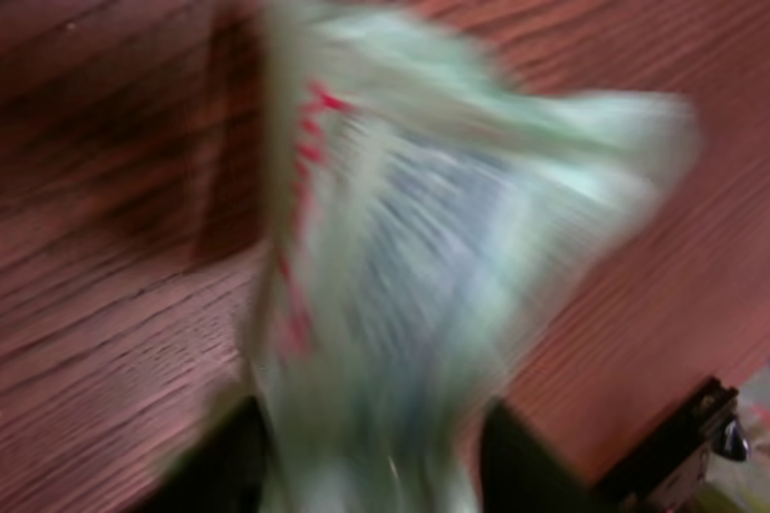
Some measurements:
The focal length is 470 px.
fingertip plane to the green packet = 3.6 in
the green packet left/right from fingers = right by 1.4 in
